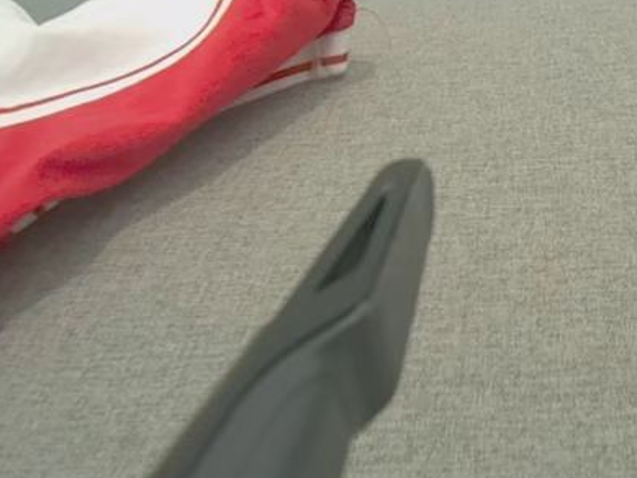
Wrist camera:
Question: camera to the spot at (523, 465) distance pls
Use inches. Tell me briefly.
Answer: From the viewpoint of this photo, the spot at (523, 465) is 7.6 inches away.

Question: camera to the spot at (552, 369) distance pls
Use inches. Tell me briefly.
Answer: From the viewpoint of this photo, the spot at (552, 369) is 8.3 inches away.

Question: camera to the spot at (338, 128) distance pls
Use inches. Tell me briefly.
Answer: From the viewpoint of this photo, the spot at (338, 128) is 12.4 inches away.

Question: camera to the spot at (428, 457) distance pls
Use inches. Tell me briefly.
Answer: From the viewpoint of this photo, the spot at (428, 457) is 8.0 inches away.

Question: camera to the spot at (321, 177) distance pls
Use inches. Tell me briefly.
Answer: From the viewpoint of this photo, the spot at (321, 177) is 11.6 inches away.

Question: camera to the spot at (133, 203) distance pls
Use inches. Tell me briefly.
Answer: From the viewpoint of this photo, the spot at (133, 203) is 12.0 inches away.

